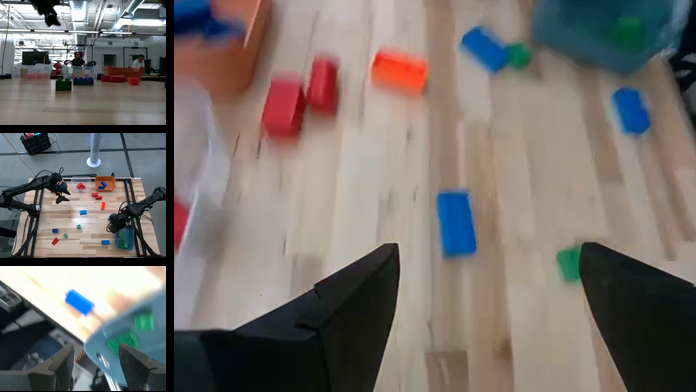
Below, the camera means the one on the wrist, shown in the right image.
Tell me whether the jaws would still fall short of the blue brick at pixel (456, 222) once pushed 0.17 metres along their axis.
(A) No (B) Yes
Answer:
B
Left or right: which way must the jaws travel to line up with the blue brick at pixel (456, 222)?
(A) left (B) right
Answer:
A
